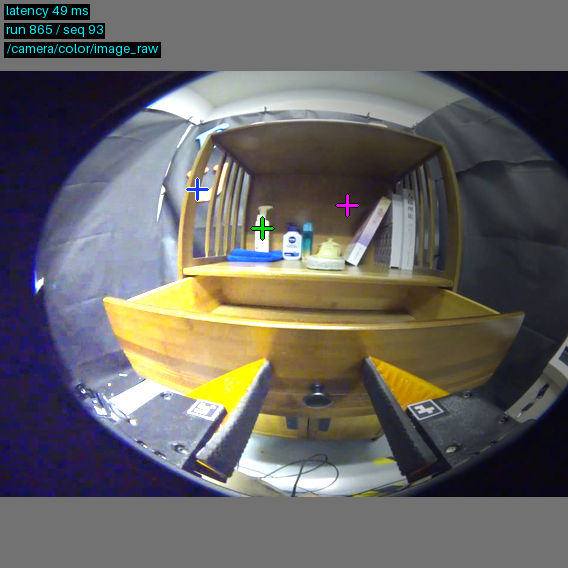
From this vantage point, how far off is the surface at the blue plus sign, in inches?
12.7in
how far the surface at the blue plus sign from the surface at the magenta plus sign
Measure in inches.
19.2in
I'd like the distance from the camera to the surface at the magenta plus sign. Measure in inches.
22.9in
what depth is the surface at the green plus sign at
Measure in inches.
22.8in
